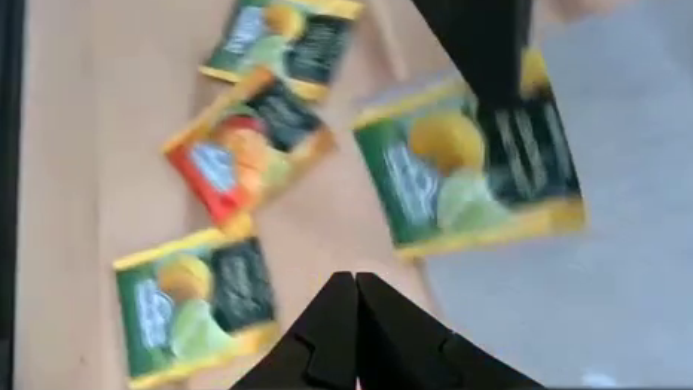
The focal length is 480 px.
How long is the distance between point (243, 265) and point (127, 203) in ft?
0.263

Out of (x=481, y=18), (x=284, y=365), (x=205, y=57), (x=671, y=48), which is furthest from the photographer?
(x=205, y=57)

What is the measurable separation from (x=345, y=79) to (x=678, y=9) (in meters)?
0.167

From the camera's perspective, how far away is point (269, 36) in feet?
0.905

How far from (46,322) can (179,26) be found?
0.618 feet

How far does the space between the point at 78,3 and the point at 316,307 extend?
0.329 metres

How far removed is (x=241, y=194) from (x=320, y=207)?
42 mm

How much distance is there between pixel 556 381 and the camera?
19.9 cm

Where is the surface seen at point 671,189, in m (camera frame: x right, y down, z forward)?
(0.142, -0.002, 0.220)

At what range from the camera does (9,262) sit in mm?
256

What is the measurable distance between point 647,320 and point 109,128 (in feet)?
0.945

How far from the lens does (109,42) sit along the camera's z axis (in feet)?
0.989

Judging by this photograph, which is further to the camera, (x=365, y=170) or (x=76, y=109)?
(x=76, y=109)

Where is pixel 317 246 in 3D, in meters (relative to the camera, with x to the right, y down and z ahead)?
(-0.014, 0.025, 0.234)

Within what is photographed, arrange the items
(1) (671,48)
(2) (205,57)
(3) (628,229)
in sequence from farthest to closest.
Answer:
(2) (205,57), (1) (671,48), (3) (628,229)

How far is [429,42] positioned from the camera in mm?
266

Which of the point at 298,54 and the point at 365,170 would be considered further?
the point at 298,54

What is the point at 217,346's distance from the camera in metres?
0.221

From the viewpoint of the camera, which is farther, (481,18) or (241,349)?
(241,349)

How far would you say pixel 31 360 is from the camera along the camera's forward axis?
0.767 ft

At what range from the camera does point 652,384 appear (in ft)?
0.636

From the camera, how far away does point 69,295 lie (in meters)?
0.244

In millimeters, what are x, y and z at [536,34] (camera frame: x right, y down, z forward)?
(97, -82, 257)
